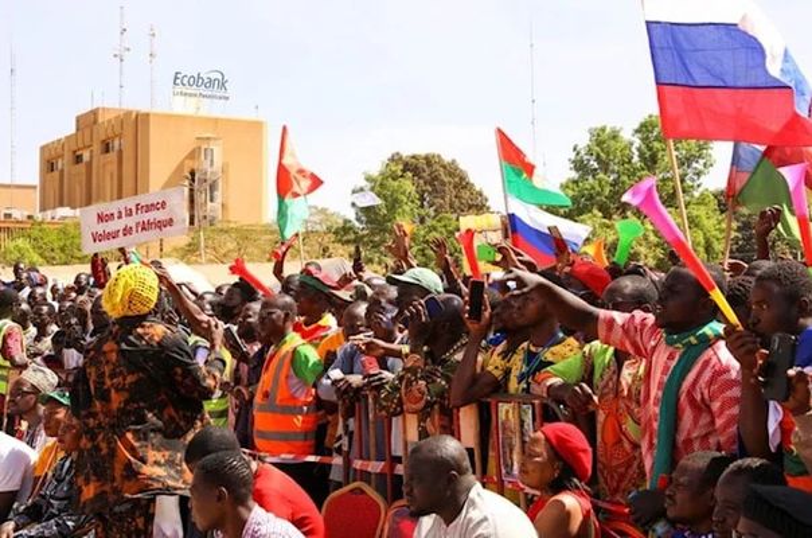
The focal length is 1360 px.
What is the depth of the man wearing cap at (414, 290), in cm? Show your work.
Endpoints: (396, 299), (441, 280)
Physical size: about 28.8 cm
Size in pixels = sqrt((441 - 396)^2 + (299 - 280)^2) = 49 px
Distance = focal length * physical size / size in pixels = 1360 * 28.8 / 49 = 799.3 cm
